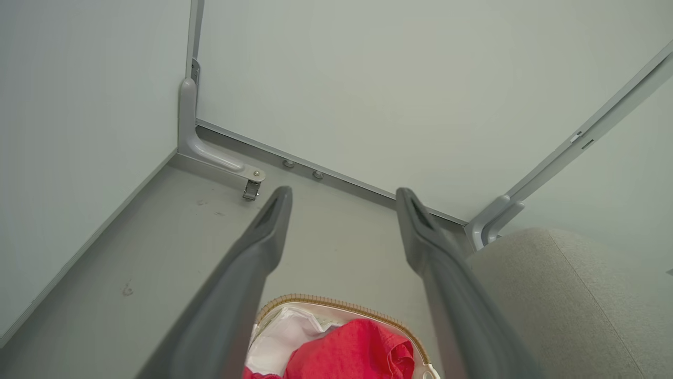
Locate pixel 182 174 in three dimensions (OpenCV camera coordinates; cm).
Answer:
(-38.8, -1.8, 63.5)

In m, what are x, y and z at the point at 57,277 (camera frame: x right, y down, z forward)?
(-0.393, 0.135, 0.335)

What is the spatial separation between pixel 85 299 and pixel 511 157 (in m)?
0.996

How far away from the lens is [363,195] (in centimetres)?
88.1

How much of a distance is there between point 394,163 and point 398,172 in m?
0.037

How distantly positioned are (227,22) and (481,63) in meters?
0.558

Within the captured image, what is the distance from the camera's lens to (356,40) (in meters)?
0.542

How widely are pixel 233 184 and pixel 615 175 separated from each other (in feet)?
3.672

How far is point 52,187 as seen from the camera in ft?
0.916

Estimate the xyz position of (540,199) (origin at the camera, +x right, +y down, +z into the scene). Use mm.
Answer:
(661, 57, 809)

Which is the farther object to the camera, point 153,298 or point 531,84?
point 531,84

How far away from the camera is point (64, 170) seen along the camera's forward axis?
28.9 centimetres

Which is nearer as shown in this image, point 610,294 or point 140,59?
point 140,59

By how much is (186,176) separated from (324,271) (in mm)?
417

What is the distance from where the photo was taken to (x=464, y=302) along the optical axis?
2.38 inches

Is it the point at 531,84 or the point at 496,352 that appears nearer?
the point at 496,352

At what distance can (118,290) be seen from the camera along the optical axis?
42.0cm

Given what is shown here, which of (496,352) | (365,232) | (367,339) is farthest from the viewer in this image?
(365,232)

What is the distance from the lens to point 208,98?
25.16 inches

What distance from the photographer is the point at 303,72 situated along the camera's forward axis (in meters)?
0.591

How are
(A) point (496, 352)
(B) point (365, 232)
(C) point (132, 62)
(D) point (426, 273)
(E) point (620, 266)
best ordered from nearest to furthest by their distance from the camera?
(A) point (496, 352) < (D) point (426, 273) < (C) point (132, 62) < (E) point (620, 266) < (B) point (365, 232)

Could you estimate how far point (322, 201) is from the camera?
0.775m

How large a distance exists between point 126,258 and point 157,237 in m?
0.063
